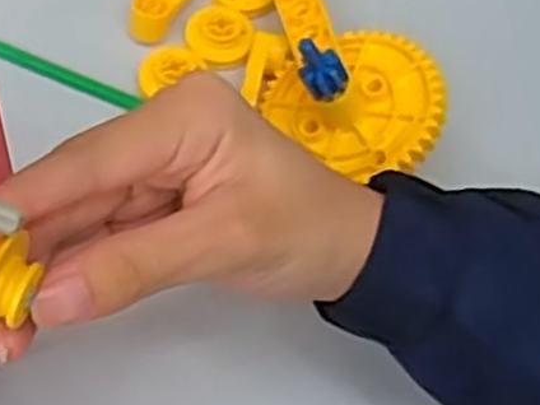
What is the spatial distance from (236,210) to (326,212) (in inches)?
1.27

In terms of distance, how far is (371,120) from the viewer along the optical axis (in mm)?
395

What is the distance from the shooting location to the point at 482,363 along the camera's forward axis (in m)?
0.30

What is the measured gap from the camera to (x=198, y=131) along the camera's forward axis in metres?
0.27

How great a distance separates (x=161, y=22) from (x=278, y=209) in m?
0.19

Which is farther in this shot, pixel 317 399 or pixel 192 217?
pixel 317 399

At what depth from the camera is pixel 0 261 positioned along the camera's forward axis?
0.785ft

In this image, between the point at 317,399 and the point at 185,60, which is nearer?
the point at 317,399

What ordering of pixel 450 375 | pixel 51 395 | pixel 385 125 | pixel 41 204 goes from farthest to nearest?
pixel 385 125 → pixel 51 395 → pixel 450 375 → pixel 41 204

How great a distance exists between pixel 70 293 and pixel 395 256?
105mm

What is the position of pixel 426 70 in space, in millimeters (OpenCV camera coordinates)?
(65, -55, 396)

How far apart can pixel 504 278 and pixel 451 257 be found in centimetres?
1.8

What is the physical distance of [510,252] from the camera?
1.010 ft

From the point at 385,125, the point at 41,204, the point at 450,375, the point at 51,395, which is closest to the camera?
the point at 41,204

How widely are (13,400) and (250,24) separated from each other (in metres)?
0.20

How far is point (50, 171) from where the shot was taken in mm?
243

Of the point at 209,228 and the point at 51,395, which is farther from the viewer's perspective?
the point at 51,395

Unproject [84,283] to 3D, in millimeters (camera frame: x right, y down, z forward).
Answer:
(-52, 23, 257)

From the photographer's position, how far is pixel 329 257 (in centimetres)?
28.6

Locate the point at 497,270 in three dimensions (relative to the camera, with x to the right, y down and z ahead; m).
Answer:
(0.071, 0.021, 0.304)

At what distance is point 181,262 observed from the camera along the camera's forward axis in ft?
0.86

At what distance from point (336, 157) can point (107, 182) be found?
0.16 meters

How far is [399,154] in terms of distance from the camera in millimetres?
382
